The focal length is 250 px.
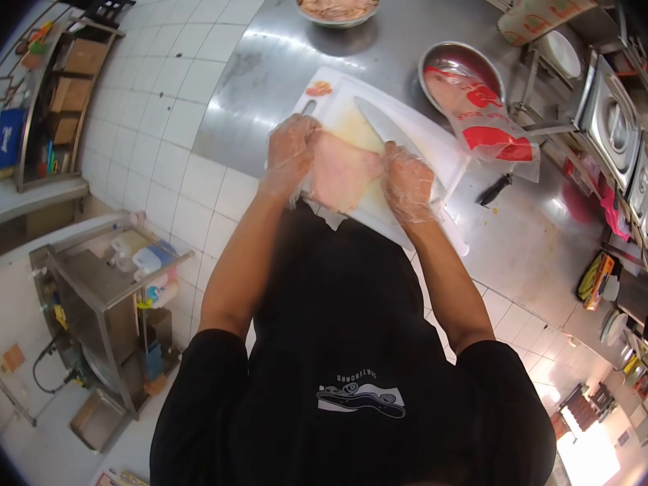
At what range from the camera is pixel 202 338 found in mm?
1953

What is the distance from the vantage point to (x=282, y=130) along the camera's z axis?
37.2cm

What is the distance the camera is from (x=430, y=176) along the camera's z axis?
0.374 meters

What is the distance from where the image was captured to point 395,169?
36.4 centimetres

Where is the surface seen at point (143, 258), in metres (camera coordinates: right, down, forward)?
(-1.195, 0.092, 1.323)

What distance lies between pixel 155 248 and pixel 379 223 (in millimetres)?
1619

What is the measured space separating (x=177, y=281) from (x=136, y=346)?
22.74 inches

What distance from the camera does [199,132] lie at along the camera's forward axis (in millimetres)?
482

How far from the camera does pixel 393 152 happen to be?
36.9cm

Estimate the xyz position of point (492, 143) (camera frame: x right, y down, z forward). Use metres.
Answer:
(0.224, -0.135, 0.257)

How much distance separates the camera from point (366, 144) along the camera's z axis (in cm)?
43.4

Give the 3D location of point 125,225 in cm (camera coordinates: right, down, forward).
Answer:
(-143.6, -13.3, 136.6)

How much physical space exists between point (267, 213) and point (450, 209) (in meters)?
0.350

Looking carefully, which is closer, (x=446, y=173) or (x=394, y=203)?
(x=394, y=203)

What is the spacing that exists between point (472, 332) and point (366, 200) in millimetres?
306

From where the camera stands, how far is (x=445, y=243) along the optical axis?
366 millimetres

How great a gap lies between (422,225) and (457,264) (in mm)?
89

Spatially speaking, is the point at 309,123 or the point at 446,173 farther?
the point at 446,173

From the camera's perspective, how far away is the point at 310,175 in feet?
1.517

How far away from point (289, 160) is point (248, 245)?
0.489 ft
